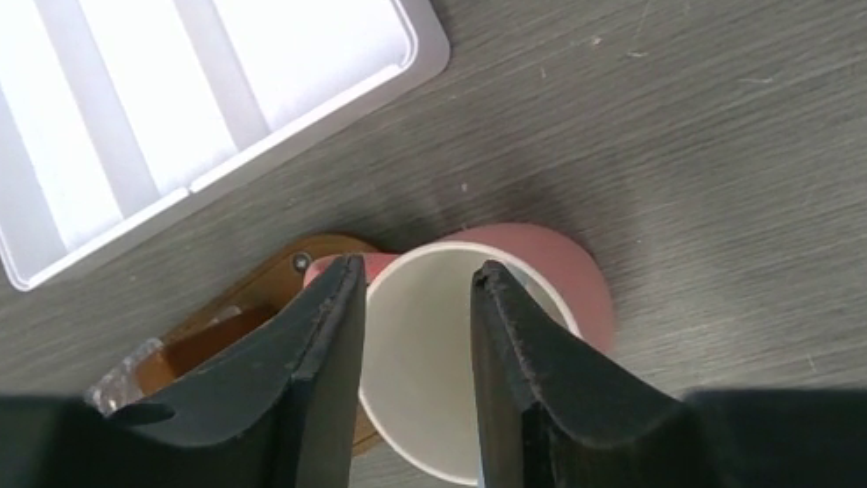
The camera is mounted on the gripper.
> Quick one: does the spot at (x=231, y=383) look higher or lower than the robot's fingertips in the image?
lower
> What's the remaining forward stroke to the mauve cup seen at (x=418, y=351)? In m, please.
0.051 m
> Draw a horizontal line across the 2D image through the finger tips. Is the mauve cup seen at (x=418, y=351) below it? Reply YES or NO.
YES
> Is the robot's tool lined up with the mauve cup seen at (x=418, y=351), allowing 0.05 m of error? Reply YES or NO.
NO
